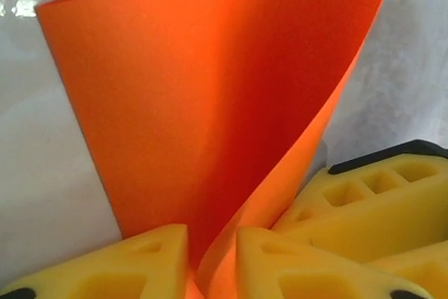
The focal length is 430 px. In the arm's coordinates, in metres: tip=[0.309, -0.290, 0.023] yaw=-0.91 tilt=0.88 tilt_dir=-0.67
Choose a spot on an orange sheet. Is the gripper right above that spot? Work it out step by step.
Orange sheet: at (206, 59)
Where the gripper would land: (181, 228)
Offset right in the picture ≈ 0.003 m
Offset up in the picture ≈ 0.040 m
Picture right, in the arm's axes = (cos(yaw), sin(yaw)) = (cos(-0.91), sin(-0.91)) = (0.614, -0.790)
Picture up, in the arm's axes = (-sin(yaw), cos(yaw)) = (0.790, 0.614)
Move = offset right * picture right + offset up * picture up = 0.003 * (0.614, -0.790) + 0.040 * (0.790, 0.614) = (0.033, 0.022) m
New position = tip + move = (0.309, -0.290) + (0.033, 0.022) = (0.342, -0.268) m
Distance to move = sqrt(0.033^2 + 0.022^2) = 0.040 m
Lined up (within 0.02 m)? 0.040 >= 0.02, so no
